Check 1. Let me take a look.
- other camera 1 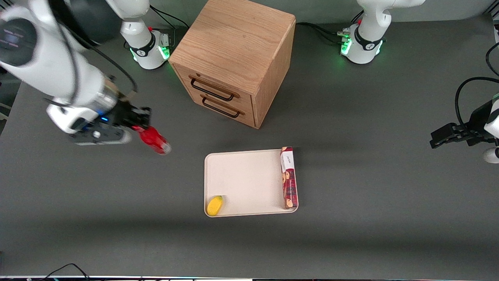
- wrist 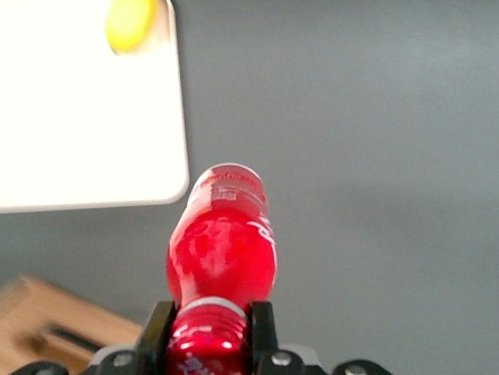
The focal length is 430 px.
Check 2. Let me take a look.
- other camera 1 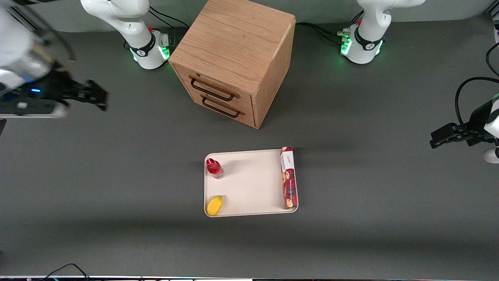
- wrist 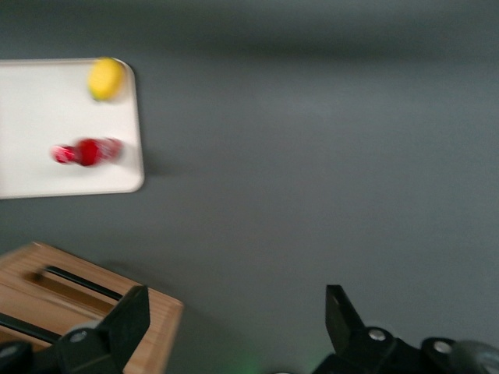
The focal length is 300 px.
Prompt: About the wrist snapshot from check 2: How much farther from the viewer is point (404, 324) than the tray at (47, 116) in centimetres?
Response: Relative to the camera, point (404, 324) is deeper than the tray at (47, 116) by 13.7 centimetres.

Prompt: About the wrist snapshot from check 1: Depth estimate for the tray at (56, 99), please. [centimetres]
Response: The estimated depth of the tray at (56, 99) from the camera is 53.1 centimetres.

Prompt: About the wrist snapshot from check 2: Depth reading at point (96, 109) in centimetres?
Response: Point (96, 109) is at a depth of 60.6 centimetres.

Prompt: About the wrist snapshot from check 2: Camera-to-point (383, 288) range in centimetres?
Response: Point (383, 288) sits 71.7 centimetres from the camera.

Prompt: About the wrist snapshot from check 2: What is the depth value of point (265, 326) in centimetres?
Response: From where the picture was taken, point (265, 326) is about 70.7 centimetres away.

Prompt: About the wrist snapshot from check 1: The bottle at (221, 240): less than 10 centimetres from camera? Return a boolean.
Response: false

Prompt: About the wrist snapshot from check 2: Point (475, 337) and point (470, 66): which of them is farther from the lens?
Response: Depth comparison of point (475, 337) and point (470, 66): the farther is point (475, 337).

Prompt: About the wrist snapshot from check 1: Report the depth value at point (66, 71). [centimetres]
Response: Looking through the camera, point (66, 71) is about 52.5 centimetres away.

